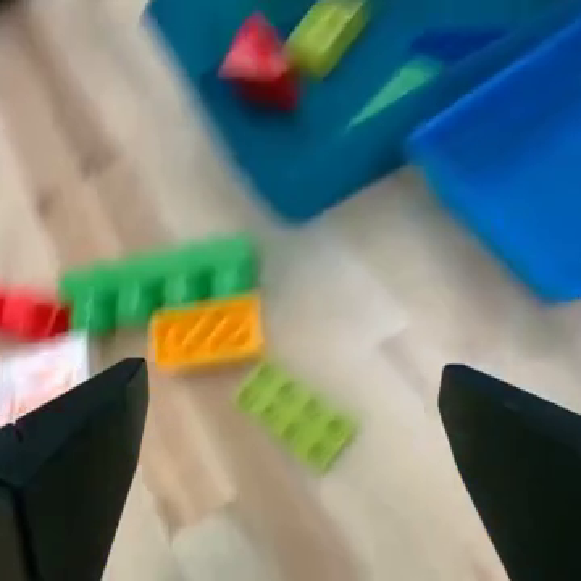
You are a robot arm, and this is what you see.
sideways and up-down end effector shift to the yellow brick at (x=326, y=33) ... right by 4 cm; up by 10 cm
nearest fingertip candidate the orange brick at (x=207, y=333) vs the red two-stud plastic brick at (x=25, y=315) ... the orange brick
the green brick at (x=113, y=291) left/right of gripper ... left
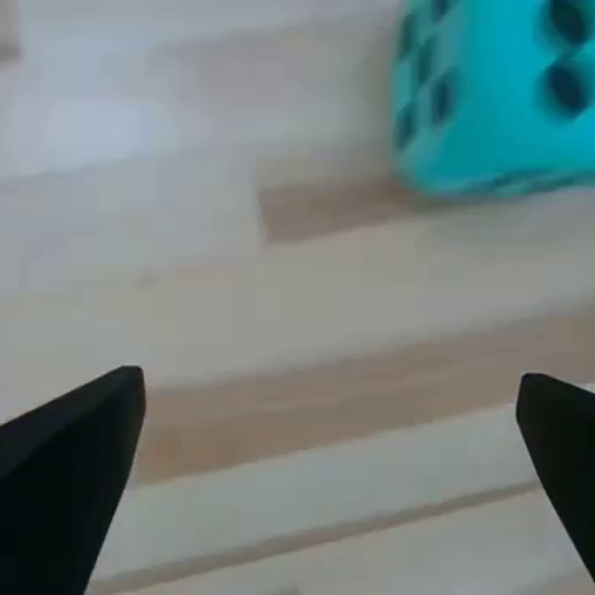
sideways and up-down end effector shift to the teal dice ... right by 7 cm; up by 6 cm
